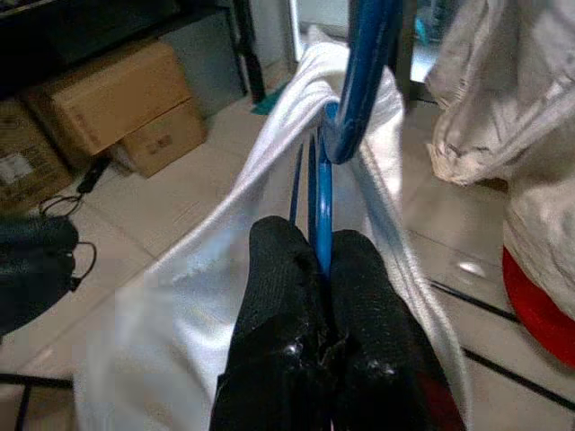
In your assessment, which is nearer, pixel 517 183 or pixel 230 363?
pixel 230 363

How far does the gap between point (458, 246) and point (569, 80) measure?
75.5cm

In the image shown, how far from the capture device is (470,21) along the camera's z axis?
0.522 metres

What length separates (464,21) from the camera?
0.545 m

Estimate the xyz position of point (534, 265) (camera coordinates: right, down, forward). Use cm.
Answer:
(33.3, 7.2, 48.9)

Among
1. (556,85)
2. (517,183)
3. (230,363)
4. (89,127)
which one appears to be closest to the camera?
(230,363)

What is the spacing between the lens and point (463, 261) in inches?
38.91

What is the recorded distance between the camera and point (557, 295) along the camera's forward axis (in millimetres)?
479

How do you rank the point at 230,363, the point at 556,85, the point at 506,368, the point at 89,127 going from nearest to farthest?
the point at 230,363
the point at 556,85
the point at 506,368
the point at 89,127

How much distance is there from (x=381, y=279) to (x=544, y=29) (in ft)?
1.752

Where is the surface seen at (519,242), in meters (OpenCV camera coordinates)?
(0.317, 0.042, 0.495)

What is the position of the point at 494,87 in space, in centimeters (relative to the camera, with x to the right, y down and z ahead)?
(30.1, -18.3, 52.7)

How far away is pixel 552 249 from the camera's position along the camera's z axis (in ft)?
1.422

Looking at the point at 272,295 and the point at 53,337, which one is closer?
the point at 272,295

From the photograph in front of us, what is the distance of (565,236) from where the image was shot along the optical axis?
1.344 feet

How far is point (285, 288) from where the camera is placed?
6.6cm

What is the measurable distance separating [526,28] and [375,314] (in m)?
0.559

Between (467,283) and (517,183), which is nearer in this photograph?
(517,183)

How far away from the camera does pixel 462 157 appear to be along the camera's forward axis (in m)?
0.497

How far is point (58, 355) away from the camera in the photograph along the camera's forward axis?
95.6 centimetres

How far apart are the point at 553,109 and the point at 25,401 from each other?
3.962 feet

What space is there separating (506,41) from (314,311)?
1.875 feet

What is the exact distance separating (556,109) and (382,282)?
39.1 cm
